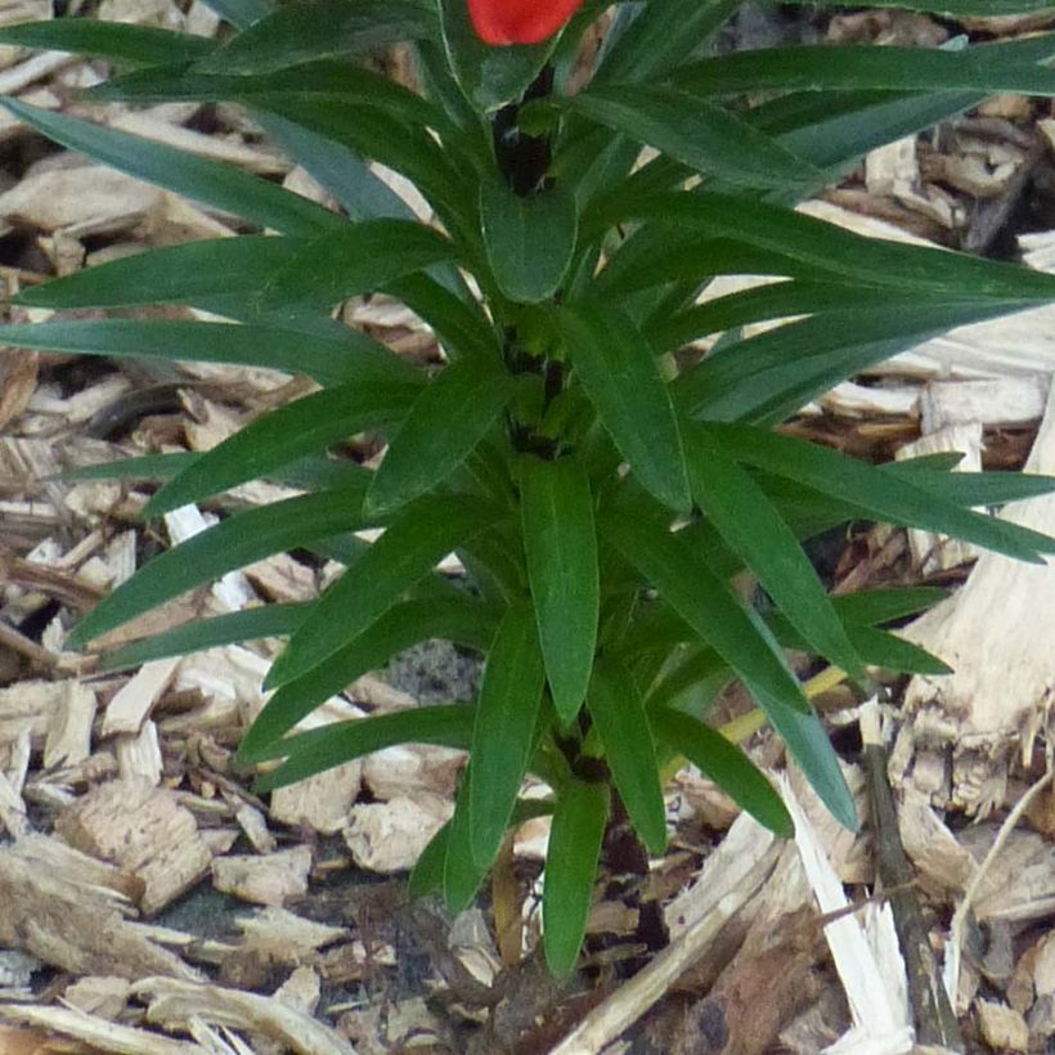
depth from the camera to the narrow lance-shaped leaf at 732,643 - 43 cm
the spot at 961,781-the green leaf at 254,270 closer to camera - the green leaf at 254,270
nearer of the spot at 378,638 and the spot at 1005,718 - the spot at 378,638
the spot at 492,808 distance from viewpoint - 43 cm
